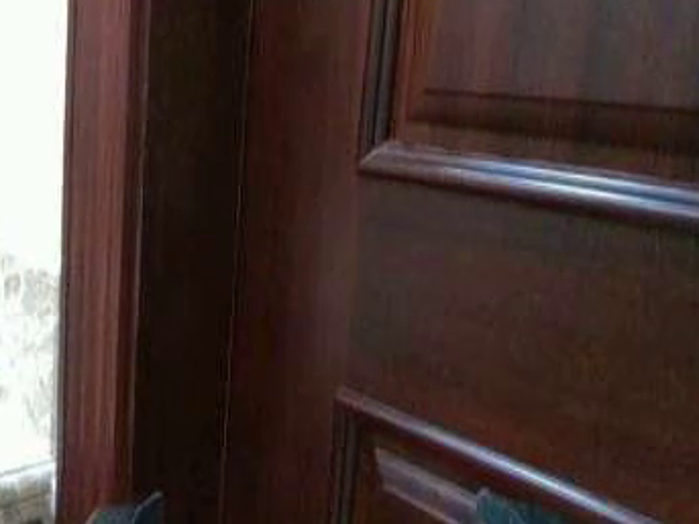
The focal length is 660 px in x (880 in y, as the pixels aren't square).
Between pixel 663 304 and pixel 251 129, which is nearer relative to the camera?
pixel 663 304

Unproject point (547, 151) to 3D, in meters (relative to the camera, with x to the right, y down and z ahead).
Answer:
(0.115, -0.049, 0.407)

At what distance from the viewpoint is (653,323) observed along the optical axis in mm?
374

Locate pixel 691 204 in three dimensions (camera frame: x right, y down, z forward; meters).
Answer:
(0.176, -0.022, 0.363)

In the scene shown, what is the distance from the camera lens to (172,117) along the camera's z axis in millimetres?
485

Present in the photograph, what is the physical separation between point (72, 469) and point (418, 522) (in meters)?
0.272

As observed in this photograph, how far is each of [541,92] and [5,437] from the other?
464mm

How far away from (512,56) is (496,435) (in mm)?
175

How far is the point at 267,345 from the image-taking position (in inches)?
21.07

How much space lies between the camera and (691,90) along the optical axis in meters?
0.361

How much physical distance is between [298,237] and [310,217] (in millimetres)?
17

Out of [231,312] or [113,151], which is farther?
[231,312]

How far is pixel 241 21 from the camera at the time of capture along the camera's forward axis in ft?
1.726

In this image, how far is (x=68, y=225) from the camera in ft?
1.612

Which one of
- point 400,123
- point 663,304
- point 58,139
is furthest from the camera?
point 58,139

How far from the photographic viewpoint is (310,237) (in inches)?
19.98

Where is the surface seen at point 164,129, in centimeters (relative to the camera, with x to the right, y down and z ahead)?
(-13.7, -7.3, 48.0)

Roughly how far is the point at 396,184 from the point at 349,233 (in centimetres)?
4.6

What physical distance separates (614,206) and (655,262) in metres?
0.031

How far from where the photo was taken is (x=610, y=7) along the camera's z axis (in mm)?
383

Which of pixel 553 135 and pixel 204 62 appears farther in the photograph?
pixel 204 62

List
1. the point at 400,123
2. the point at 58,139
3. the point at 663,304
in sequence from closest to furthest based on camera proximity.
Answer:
the point at 663,304, the point at 400,123, the point at 58,139

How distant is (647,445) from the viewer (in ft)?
1.232
